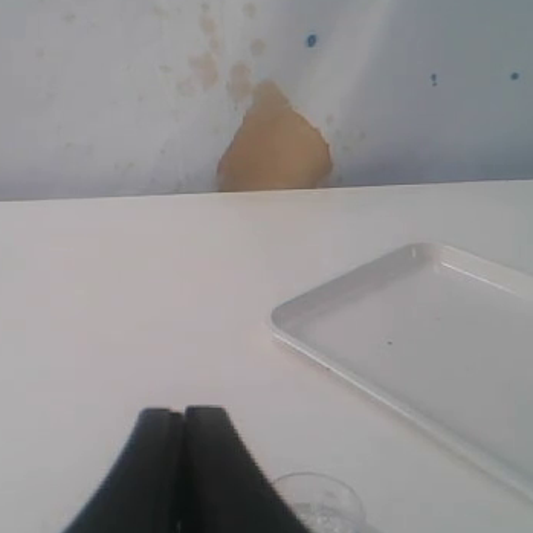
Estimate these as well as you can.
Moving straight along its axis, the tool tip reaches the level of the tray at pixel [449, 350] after 0.315 meters.
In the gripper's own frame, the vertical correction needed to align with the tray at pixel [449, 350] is 0.151 meters down.
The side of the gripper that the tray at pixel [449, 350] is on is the right.
